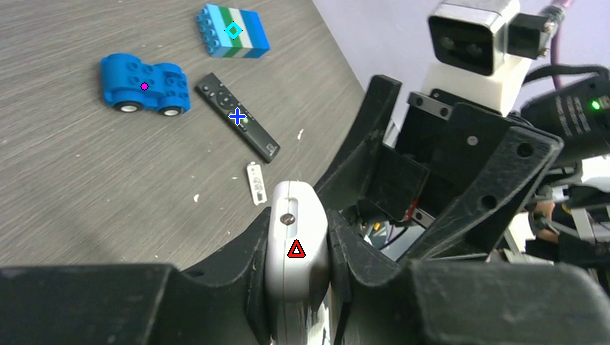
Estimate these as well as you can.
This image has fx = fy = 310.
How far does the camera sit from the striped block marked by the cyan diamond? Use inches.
Its depth is about 18.0 in.
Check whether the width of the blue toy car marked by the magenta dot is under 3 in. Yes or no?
yes
